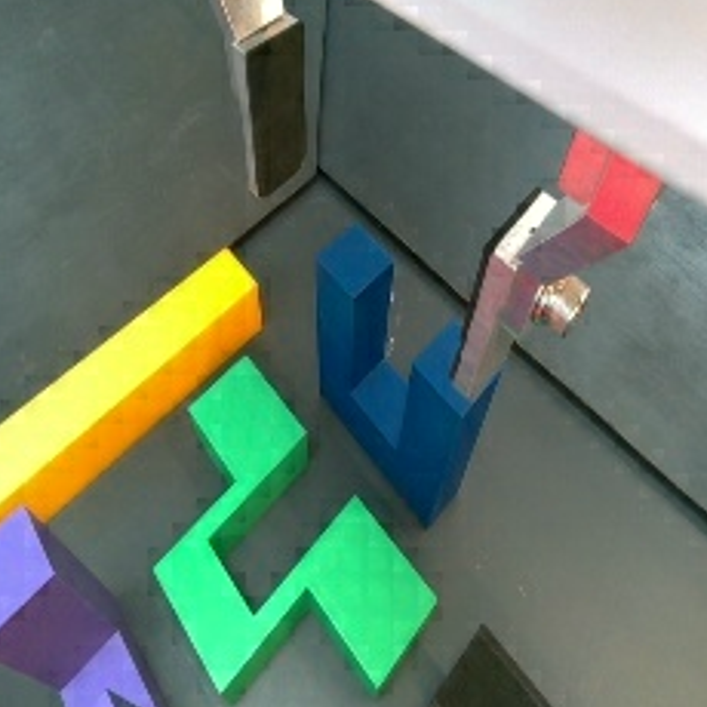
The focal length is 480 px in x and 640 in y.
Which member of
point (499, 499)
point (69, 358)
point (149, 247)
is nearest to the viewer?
point (499, 499)

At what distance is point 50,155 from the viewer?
12.27 inches

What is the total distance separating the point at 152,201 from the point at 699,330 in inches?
14.45

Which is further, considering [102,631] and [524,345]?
[524,345]

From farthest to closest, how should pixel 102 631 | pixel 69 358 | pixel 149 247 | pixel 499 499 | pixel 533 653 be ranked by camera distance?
pixel 149 247 → pixel 69 358 → pixel 499 499 → pixel 533 653 → pixel 102 631

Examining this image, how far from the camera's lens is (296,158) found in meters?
0.149

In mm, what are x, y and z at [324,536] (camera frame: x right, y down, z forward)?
(-16, 73, 257)

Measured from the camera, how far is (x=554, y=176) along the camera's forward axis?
31.9 centimetres

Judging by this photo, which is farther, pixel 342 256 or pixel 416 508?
pixel 416 508

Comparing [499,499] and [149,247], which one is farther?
[149,247]

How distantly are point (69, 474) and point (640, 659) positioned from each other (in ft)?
1.092

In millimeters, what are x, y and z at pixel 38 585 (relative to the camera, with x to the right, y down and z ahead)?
(-118, 65, 174)

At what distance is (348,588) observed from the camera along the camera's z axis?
0.245m

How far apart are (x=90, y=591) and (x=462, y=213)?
0.301 m

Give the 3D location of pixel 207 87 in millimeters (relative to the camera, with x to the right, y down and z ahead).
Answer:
(-115, -157, 372)

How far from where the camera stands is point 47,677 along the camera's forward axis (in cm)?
20.2

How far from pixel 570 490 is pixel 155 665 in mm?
256

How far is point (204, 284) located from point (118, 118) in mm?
112

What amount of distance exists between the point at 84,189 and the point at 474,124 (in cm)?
27.8

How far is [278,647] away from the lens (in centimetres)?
25.6

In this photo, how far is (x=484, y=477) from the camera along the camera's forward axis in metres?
0.308

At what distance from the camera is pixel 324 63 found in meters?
0.432

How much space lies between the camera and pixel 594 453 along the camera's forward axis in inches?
12.53
